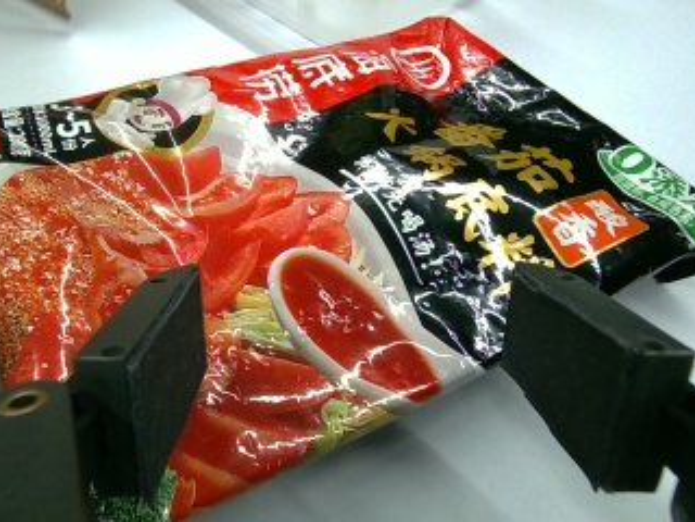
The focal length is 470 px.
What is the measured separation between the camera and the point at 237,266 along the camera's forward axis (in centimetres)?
12.1

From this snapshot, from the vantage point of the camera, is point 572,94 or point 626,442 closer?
point 626,442

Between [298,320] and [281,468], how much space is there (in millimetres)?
33

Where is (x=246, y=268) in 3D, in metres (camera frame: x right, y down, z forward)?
(-0.026, 0.002, 0.121)

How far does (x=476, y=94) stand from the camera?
0.594 ft

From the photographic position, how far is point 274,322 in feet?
0.370

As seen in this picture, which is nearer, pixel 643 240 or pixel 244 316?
pixel 244 316

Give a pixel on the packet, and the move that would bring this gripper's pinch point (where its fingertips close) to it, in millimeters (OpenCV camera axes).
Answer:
(322, 218), offset (-8, -18, 16)

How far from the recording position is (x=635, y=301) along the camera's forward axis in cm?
16.3

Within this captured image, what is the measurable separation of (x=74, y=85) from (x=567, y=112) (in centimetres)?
20.9

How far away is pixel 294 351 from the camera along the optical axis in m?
0.110

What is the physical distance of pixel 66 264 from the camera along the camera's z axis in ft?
0.352

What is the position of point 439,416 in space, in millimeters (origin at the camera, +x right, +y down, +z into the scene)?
(25, 43, 132)

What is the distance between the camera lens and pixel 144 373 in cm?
6.1

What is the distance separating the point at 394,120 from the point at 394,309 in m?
0.066

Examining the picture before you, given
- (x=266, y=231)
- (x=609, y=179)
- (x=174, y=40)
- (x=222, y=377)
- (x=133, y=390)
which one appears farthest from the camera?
(x=174, y=40)

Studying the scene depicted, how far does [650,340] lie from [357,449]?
0.078 metres

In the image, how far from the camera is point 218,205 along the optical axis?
0.133m
